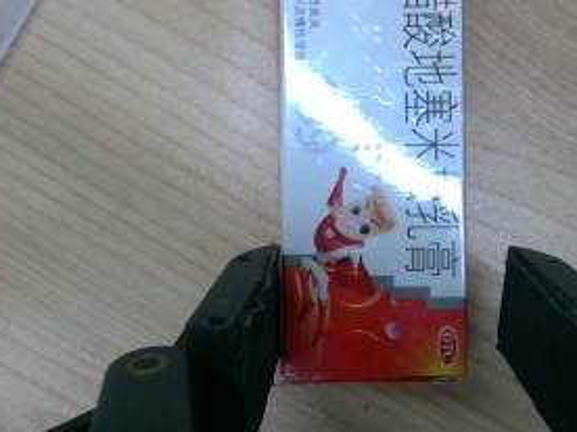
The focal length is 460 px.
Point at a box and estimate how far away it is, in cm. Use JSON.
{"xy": [373, 57], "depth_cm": 9.0}
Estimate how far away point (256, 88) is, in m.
0.12
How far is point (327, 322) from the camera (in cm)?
9.0
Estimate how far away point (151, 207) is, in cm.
12.3
